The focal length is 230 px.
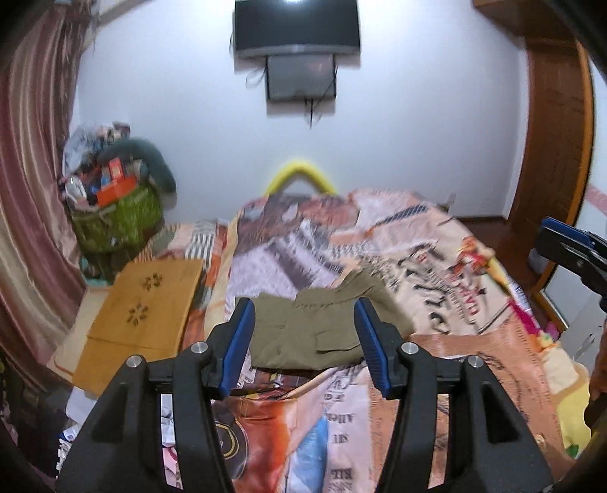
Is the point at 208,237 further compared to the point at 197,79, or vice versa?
the point at 197,79

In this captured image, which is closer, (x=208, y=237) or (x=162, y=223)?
(x=208, y=237)

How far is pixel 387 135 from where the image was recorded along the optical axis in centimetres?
138.3

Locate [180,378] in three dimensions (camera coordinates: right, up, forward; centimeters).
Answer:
(-4.1, -4.4, 6.0)

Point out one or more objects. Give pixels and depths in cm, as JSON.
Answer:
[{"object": "bed", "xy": [474, 341], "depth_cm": 38.0}, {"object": "pants", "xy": [318, 330], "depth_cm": 40.6}]

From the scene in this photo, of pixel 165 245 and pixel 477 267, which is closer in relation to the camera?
pixel 477 267

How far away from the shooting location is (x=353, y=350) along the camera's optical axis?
1.201 ft

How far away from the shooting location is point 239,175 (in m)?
1.449

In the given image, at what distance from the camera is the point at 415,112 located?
4.244ft

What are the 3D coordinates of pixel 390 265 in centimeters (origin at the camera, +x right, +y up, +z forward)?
(21.8, -5.2, 56.4)

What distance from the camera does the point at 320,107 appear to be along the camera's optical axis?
126.1cm

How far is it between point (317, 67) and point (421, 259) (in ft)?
3.871

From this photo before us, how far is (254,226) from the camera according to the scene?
734 millimetres

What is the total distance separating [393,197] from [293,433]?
75.5 centimetres

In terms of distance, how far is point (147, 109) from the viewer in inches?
43.43

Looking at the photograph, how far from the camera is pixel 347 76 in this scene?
3.778 ft

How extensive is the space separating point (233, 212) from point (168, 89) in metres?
1.005

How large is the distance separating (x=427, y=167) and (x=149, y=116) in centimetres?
202.6
